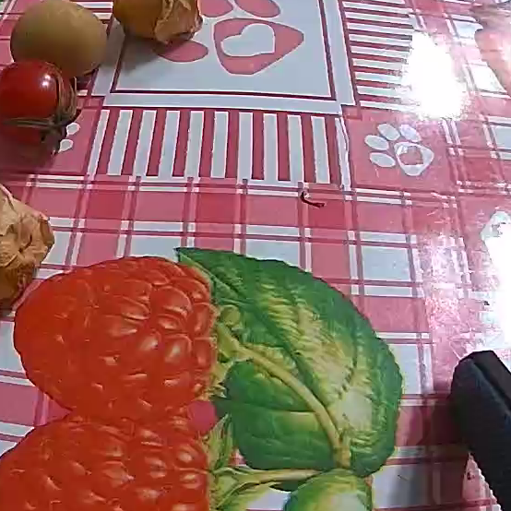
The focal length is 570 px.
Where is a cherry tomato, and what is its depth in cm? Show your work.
Pixel: (32, 99)
Edge pixels: (27, 143), (41, 61)
Size in pixels = sqrt((41 - 27)**2 + (143 - 61)**2) = 83 px
Real size ~ 2.1 cm
Depth = focal length * real size / size in pixels = 570 * 2.1 / 83 = 14.4 cm
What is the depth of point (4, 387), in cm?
11.2
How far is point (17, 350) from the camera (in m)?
0.12
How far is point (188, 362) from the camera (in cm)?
11.7
